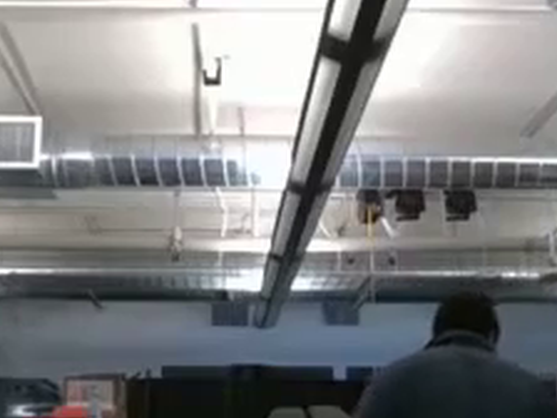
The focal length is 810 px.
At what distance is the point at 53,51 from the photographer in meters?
3.597

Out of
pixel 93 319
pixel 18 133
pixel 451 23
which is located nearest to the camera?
pixel 451 23

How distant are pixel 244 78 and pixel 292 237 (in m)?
1.065

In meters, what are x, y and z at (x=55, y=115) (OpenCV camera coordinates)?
(-1.129, -0.464, 4.071)

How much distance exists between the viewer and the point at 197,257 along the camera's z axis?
5.082m

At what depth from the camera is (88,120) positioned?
409.3 cm

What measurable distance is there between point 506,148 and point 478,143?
13.7cm

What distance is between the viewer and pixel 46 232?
497.2cm

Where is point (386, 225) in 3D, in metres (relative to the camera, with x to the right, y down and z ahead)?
(0.652, 0.111, 5.013)

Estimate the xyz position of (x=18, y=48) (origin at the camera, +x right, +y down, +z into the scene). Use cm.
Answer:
(-115.1, -70.1, 357.4)

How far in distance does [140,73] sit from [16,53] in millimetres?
557

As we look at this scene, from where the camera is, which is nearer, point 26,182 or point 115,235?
point 26,182

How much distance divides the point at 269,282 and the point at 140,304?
35.52 inches

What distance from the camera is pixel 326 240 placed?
494.9 centimetres

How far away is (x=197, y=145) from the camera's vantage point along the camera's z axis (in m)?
4.158

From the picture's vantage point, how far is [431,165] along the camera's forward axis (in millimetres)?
4092

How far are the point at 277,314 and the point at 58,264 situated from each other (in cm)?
143.4

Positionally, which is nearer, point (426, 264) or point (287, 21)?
point (287, 21)

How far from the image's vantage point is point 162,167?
4.145 metres

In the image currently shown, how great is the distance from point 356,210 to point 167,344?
1.491 m

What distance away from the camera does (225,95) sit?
3.919 metres

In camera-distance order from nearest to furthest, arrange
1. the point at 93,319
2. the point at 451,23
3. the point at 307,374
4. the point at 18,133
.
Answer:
1. the point at 451,23
2. the point at 18,133
3. the point at 307,374
4. the point at 93,319
